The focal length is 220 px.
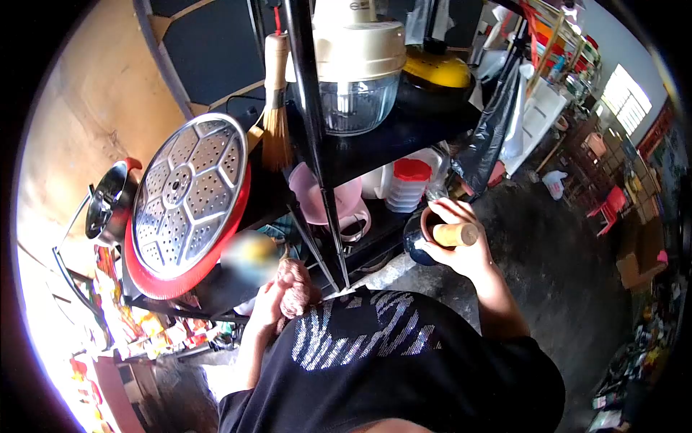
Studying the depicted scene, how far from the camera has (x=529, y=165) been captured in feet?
5.564

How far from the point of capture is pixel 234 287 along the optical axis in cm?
63.3

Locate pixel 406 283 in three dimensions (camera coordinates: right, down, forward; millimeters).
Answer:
(330, 408, 1428)

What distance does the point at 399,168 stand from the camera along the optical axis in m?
0.624

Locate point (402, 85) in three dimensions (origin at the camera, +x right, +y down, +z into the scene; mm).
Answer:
(94, -283, 385)

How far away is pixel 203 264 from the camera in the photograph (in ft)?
0.777

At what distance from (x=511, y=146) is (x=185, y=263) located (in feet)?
2.359

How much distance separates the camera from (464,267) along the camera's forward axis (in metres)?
0.321

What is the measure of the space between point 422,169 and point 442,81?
0.979 ft

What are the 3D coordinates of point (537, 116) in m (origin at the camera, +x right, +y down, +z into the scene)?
(1.500, -0.877, 1.212)

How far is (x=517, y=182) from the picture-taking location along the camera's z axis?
5.853ft

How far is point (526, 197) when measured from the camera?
5.717ft

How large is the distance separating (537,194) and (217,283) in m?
2.721

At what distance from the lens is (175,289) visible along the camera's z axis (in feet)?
0.712

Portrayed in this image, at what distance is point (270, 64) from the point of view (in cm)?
21.3

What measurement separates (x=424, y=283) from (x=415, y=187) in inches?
38.53
